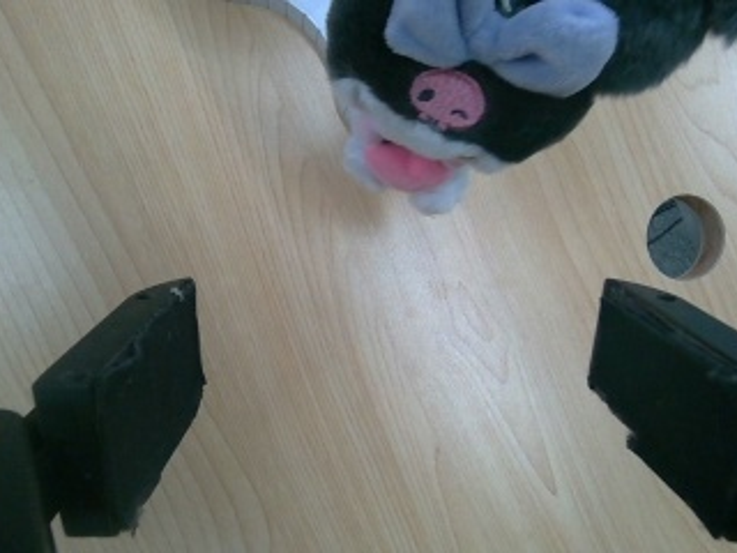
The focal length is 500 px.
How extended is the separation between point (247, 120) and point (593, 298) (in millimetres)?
212

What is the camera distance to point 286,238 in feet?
0.85

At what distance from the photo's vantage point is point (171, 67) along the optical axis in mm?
247

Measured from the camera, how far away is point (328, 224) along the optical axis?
26.1 cm

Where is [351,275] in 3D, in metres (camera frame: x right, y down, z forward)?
(-0.009, -0.001, 0.264)

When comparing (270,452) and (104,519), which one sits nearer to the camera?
(104,519)

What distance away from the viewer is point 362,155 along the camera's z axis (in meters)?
0.18

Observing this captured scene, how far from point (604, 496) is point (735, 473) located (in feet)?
0.85

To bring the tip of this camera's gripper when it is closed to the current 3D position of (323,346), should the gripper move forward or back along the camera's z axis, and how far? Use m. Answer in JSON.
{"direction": "forward", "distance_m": 0.151}

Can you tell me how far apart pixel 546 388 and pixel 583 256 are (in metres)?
0.08

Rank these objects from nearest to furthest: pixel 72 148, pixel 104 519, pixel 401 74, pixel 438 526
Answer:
pixel 104 519, pixel 401 74, pixel 72 148, pixel 438 526

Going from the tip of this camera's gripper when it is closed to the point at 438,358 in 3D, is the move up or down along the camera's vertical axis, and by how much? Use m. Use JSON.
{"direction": "down", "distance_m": 0.036}

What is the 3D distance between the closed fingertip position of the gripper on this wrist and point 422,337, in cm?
16.2

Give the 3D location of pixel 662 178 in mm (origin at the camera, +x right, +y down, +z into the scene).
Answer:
(167, -56, 289)

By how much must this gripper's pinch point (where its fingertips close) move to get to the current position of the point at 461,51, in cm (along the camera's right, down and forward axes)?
(1.7, -6.3, 0.8)

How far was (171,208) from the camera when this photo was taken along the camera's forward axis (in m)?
0.25

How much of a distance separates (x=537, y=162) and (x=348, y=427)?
0.18m

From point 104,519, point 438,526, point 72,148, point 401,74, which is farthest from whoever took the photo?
point 438,526

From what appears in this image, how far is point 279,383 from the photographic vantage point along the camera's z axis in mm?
260

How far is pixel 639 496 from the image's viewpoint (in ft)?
0.96

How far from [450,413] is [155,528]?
16.6 cm

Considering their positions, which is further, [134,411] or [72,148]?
[72,148]

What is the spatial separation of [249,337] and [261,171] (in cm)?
8.6

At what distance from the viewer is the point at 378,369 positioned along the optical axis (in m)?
0.27

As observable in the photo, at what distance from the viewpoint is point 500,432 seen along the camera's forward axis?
0.916 feet

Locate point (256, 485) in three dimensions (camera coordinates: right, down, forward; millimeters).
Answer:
(-59, 110, 260)
